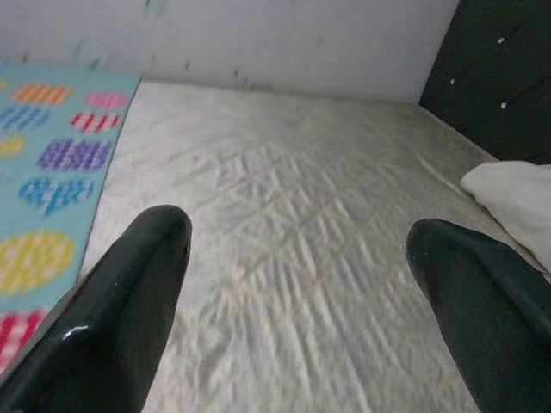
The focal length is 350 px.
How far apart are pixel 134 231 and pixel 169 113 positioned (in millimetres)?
1058

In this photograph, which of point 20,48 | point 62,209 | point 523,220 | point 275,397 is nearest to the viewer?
point 275,397

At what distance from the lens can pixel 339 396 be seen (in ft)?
1.46

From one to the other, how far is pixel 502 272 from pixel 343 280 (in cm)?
55.9

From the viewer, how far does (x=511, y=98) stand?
3.782 ft

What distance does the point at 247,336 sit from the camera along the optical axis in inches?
19.43

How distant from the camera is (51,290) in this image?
49.7cm

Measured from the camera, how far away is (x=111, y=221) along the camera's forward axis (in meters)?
0.64

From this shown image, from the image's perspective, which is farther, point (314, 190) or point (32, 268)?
point (314, 190)

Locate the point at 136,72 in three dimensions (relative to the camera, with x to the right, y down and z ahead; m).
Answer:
(-0.509, -0.479, 1.245)

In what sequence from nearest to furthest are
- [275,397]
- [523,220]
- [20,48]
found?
[275,397] < [523,220] < [20,48]

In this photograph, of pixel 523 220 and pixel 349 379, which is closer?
pixel 349 379

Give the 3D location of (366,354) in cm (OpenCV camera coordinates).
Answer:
(12.6, 21.2, 50.0)

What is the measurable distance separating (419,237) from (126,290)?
0.07 metres

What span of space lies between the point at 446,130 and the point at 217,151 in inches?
36.87

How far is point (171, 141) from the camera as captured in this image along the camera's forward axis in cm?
91.7

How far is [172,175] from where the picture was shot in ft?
2.59

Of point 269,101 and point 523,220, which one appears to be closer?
point 523,220

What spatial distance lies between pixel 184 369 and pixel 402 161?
0.87m

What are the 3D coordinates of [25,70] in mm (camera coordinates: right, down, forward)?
(-788, -422, 1082)

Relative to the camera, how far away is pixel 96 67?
1.21 metres

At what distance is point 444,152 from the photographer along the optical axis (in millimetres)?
1188

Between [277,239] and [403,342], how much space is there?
0.912 ft
